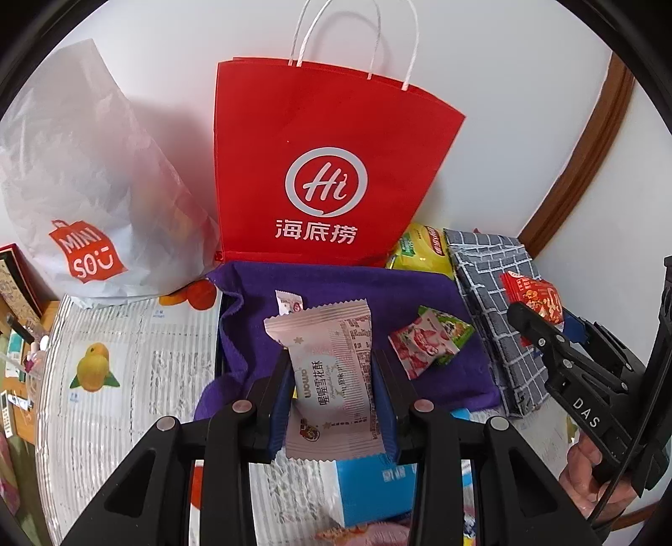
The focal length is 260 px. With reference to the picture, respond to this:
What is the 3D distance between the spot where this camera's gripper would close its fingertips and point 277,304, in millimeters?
204

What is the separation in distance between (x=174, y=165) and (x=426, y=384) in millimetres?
439

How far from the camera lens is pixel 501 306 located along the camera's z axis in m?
0.386

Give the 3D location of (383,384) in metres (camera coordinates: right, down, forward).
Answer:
(0.019, 0.034, 0.089)

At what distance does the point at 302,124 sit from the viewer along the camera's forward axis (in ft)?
0.617

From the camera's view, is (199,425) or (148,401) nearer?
(199,425)

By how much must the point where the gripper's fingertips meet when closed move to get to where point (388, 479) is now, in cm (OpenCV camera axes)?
(4.8, 12.2, 4.0)

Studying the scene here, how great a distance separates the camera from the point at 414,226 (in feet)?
1.385

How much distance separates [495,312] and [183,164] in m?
0.493

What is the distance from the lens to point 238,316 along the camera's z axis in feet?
0.920

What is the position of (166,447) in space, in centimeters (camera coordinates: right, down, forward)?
(-4.7, 4.4, 5.2)

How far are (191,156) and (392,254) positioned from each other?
1.051 feet

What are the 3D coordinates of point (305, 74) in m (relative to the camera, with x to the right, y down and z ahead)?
(-0.021, -0.172, 0.149)

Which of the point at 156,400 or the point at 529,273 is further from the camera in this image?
the point at 529,273

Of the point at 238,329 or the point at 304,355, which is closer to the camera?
the point at 304,355

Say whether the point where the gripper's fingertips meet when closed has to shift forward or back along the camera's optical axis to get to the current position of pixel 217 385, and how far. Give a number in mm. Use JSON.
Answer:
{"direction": "forward", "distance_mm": 82}

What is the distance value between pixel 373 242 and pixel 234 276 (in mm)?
178

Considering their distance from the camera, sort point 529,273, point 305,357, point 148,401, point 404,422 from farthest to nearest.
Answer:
point 529,273
point 148,401
point 305,357
point 404,422

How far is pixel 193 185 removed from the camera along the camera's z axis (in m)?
0.301

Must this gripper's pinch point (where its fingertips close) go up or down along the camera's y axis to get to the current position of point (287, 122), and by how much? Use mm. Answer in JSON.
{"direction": "up", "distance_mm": 180}

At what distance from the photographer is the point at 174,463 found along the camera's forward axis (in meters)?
0.050

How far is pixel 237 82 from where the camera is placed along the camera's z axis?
0.468 feet

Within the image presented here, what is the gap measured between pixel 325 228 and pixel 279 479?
0.276 meters

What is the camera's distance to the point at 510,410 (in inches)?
11.12

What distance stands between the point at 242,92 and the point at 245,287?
0.230m

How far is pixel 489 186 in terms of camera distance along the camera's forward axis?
407 mm

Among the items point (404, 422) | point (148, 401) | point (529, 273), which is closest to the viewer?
point (404, 422)
